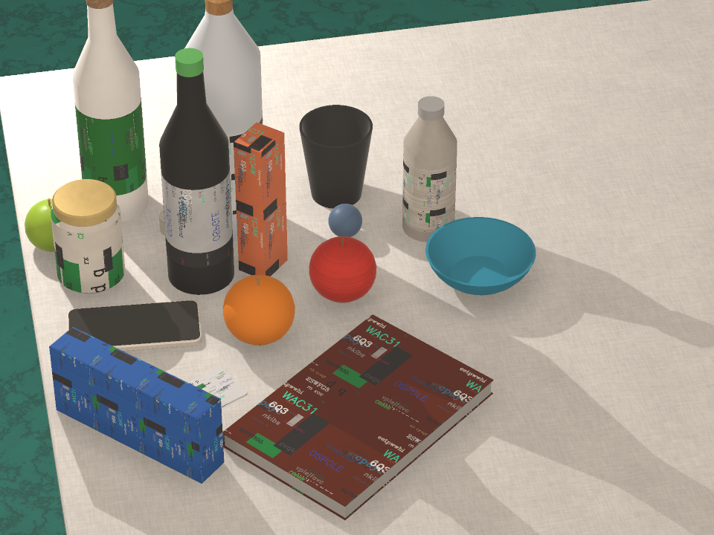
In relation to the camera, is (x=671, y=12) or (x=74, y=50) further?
(x=74, y=50)

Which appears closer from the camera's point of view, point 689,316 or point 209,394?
point 209,394

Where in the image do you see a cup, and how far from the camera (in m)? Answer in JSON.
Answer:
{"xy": [335, 153], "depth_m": 2.706}

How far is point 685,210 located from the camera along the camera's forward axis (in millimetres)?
2769

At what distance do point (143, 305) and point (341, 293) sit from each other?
0.733ft

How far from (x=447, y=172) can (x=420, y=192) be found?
0.04m

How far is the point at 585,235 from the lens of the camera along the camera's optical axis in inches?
107.63

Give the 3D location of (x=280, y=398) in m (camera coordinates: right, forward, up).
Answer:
(-0.081, 2.487, -0.140)

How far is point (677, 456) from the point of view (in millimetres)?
2447

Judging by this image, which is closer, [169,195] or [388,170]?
[169,195]

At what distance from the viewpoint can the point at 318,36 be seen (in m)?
4.29

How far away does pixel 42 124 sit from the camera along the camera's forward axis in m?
2.90

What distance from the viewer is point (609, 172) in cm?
282.7

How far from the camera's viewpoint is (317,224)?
274.9cm

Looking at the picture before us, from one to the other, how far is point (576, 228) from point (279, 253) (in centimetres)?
35.5

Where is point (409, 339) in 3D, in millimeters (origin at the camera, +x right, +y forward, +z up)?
(57, 2560, -79)

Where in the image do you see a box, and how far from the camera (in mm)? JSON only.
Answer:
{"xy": [137, 404], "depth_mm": 2406}

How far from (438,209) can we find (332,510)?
45.8cm

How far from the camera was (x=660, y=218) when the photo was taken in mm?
2759
